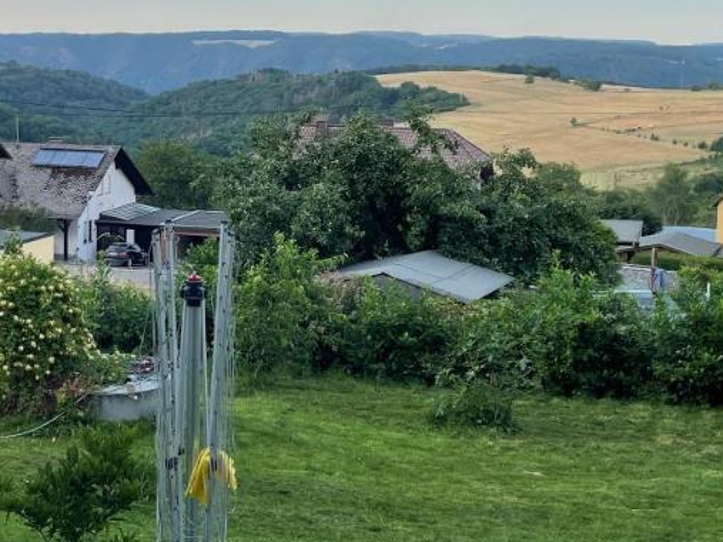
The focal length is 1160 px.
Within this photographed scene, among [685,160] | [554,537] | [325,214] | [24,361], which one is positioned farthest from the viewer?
[685,160]

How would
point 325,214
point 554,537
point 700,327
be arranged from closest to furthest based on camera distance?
point 554,537, point 700,327, point 325,214

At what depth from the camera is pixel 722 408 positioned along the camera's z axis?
1489 cm

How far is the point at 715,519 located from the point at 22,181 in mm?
40152

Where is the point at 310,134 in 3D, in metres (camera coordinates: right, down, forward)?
(-1.16, -3.06, 25.97)

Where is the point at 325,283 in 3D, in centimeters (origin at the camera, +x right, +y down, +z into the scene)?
(-55, 17, 1731)

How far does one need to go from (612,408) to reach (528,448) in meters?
2.53

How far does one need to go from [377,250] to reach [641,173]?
121ft

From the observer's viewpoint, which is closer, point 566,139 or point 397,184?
point 397,184

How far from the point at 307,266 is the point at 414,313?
5.34 ft

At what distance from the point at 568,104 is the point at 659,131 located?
596 cm

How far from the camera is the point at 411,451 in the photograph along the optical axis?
12.3 metres

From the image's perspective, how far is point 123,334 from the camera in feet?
56.0

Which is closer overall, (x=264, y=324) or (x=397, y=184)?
(x=264, y=324)

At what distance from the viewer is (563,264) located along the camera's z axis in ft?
84.5

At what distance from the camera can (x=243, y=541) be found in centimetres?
819

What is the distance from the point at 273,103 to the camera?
6373cm

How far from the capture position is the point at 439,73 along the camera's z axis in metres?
78.2

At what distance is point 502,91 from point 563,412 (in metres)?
58.4

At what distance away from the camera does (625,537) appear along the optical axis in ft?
30.4

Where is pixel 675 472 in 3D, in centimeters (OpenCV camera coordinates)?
(288, 186, 1174)

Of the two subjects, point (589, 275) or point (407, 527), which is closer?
point (407, 527)

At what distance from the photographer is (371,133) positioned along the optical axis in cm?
2489
